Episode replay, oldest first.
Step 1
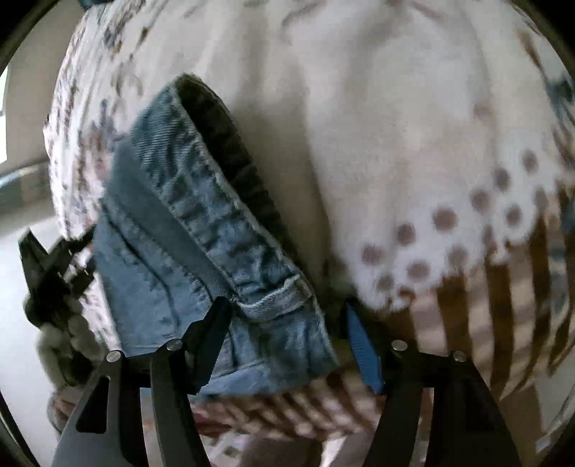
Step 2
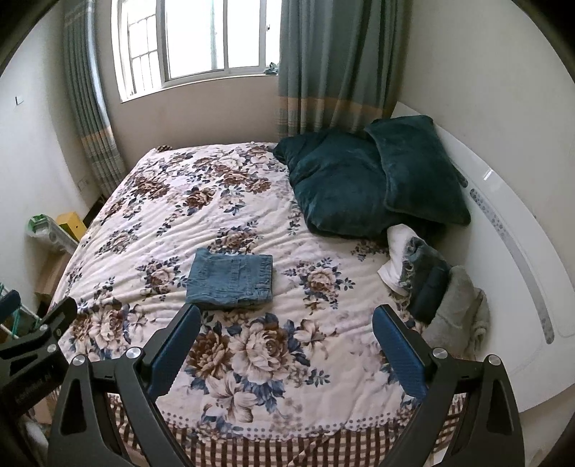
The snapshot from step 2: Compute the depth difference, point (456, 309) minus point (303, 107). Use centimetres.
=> -81.5
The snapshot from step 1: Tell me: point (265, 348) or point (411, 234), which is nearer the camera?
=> point (411, 234)
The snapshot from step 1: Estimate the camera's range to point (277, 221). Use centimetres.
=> 9.7
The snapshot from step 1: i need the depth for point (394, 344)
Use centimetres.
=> 7.1
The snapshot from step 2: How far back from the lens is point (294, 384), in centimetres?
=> 52.0
